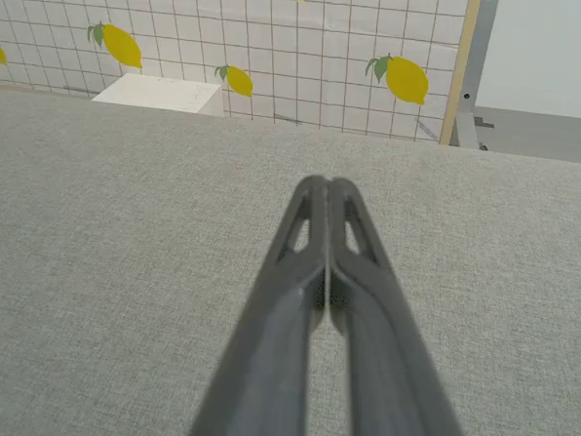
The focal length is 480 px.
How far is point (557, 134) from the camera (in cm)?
109.6
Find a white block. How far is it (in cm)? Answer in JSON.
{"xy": [194, 97], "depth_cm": 96.8}
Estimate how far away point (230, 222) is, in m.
0.32
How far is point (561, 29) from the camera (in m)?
0.97
